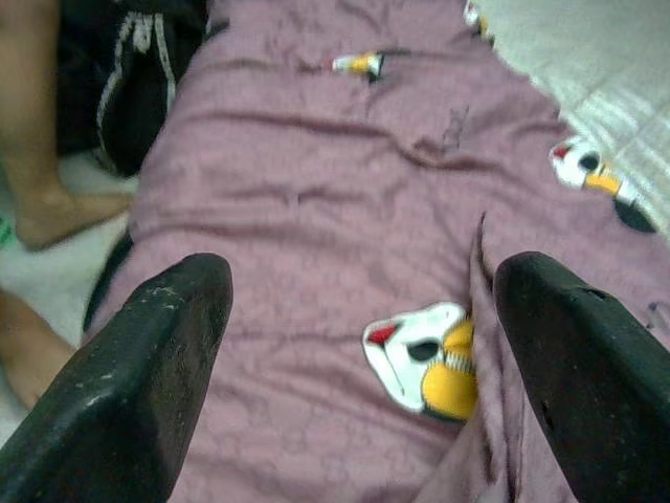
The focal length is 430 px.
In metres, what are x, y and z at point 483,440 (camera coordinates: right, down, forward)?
(0.062, 0.080, 0.179)

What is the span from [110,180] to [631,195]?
0.973m

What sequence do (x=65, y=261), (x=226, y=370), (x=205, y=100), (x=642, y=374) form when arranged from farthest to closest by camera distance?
1. (x=65, y=261)
2. (x=205, y=100)
3. (x=226, y=370)
4. (x=642, y=374)

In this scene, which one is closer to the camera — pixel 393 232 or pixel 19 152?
pixel 393 232

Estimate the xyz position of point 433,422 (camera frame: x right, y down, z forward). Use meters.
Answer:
(0.053, 0.093, 0.228)

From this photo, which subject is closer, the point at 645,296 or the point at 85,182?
the point at 645,296

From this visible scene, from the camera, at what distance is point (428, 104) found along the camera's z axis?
48.9 cm

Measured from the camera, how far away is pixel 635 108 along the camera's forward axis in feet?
2.049

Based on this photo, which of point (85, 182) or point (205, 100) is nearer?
point (205, 100)

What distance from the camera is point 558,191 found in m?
0.408

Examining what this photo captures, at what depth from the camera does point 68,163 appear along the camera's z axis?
3.225 ft

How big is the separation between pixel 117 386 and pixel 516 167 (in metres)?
0.439

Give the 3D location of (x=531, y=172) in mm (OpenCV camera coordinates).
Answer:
(197, -79, 427)

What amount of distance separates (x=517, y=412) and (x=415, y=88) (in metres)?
0.438

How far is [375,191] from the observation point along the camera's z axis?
0.368 meters

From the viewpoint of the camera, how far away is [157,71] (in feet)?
2.839

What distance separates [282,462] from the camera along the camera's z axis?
204 mm

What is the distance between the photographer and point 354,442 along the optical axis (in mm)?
215

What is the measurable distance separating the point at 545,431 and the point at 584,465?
0.042 feet

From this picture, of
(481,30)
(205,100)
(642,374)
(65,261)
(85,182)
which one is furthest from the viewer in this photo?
(85,182)

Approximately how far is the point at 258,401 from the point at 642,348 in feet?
0.643

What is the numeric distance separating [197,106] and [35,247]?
58.2cm

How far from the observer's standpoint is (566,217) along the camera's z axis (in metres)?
0.373
